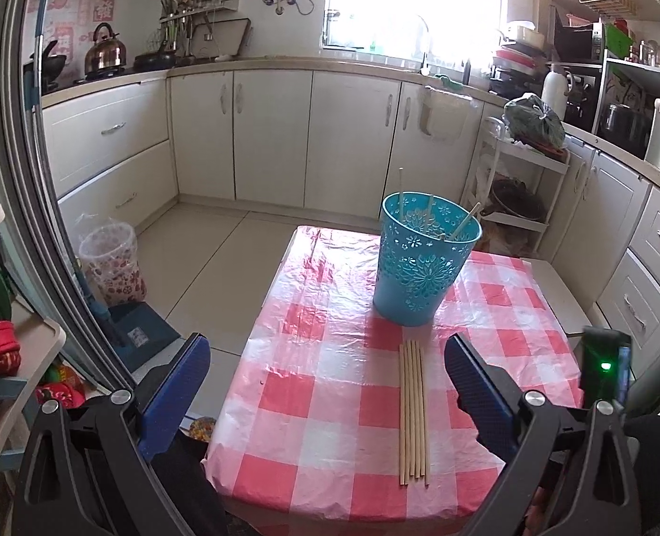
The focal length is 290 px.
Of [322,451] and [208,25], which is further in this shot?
[208,25]

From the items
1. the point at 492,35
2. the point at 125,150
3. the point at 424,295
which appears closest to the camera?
the point at 424,295

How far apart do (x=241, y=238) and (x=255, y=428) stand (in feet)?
3.71

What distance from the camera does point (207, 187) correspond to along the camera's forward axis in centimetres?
142.3

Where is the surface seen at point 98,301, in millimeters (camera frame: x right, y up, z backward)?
(-615, -99, -593)

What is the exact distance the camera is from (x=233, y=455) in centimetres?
23.3

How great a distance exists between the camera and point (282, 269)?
0.47m

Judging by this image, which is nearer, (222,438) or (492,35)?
(222,438)

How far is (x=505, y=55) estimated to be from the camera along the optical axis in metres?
0.97

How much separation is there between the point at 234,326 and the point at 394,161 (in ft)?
3.08

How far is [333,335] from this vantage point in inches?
15.26

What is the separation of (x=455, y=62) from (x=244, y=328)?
5.948 ft

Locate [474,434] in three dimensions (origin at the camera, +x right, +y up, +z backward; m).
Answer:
(0.169, -0.198, -0.271)

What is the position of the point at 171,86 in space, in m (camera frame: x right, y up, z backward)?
(-0.792, 0.894, -1.084)

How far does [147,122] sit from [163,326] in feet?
3.13

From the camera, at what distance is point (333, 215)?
1.43 m

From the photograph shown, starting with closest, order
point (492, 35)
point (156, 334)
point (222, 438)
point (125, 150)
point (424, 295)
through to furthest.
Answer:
point (222, 438) < point (424, 295) < point (156, 334) < point (125, 150) < point (492, 35)

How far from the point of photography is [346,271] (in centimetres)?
49.5

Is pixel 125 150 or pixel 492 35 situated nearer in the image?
pixel 125 150

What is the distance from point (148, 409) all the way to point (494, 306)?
52.1cm

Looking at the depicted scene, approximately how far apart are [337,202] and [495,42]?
1463mm

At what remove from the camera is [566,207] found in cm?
87.2

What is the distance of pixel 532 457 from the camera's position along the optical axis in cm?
4.5
